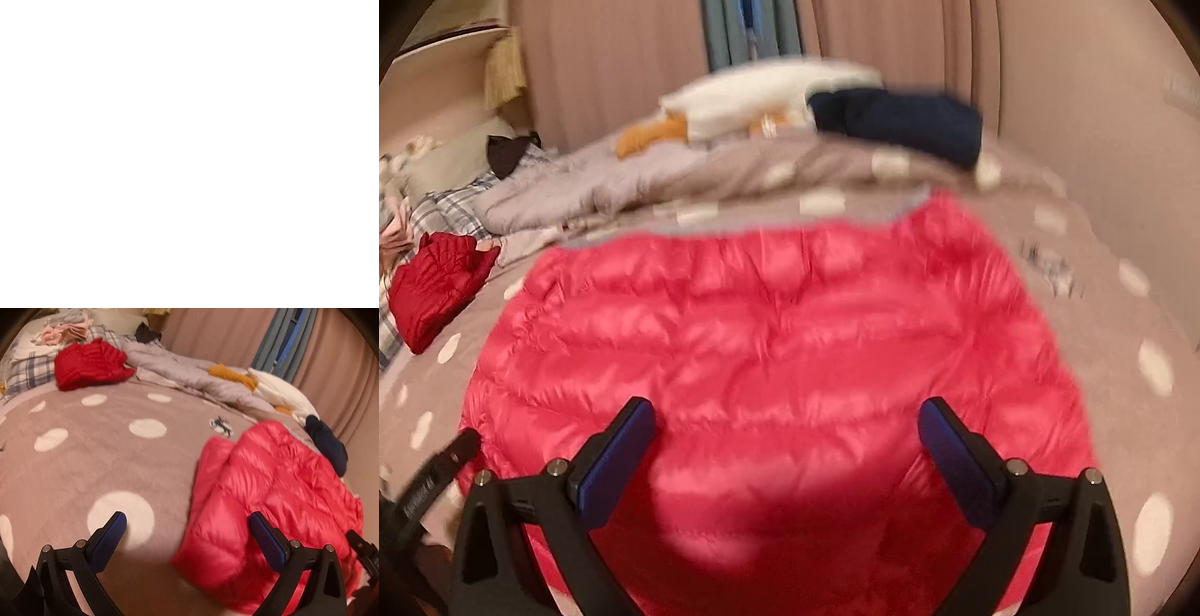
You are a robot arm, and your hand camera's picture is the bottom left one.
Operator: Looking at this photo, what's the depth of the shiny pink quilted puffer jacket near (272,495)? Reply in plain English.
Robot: Roughly 11.8 centimeters.
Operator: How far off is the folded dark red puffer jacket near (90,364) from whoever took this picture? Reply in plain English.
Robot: 29.4 centimeters from the camera.
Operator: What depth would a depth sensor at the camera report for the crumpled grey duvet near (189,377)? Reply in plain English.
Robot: Its depth is about 53.1 centimeters.
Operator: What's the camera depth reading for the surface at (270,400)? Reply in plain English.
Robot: It's 56.6 centimeters away.
